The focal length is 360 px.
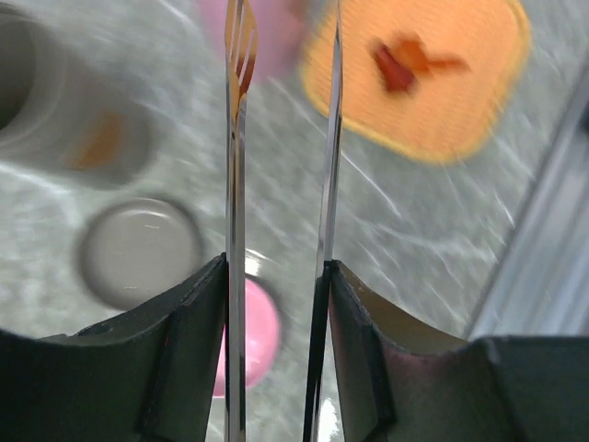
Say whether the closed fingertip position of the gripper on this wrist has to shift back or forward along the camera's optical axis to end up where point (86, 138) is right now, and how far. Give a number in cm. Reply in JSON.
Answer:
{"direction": "forward", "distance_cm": 13.2}

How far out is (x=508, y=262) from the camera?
0.356 meters

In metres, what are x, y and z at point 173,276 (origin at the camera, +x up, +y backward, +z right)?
(-0.054, -0.367, -0.122)

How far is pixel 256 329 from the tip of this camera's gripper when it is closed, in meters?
0.224

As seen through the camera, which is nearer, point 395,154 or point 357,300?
point 357,300

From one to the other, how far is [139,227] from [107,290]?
6.8 centimetres

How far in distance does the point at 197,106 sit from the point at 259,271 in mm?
188

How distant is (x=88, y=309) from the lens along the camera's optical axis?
0.373m

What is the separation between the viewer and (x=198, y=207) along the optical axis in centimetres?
37.6

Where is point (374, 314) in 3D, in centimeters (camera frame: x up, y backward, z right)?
(-2.2, -8.8, 2.0)

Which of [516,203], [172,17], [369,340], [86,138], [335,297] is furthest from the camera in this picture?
[172,17]

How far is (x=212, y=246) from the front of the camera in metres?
0.372

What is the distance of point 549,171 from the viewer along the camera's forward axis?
362 millimetres

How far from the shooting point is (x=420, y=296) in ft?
1.175

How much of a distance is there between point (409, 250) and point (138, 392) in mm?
332

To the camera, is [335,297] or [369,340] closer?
[369,340]

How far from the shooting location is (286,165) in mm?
376

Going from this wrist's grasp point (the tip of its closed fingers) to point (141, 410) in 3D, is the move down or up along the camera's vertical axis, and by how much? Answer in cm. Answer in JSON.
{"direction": "down", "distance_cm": 1.7}

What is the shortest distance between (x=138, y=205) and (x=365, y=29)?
29.7 cm

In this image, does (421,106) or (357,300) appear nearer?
(357,300)

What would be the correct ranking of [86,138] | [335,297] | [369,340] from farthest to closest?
[86,138] > [335,297] > [369,340]

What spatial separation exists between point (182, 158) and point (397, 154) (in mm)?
225

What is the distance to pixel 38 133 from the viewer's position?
0.241m

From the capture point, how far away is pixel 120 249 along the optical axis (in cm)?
36.0

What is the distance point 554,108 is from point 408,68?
160mm

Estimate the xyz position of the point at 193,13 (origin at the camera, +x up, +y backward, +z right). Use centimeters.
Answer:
(23.3, -39.6, -11.0)

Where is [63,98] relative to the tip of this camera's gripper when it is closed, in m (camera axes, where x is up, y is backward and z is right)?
(0.104, -0.095, -0.151)
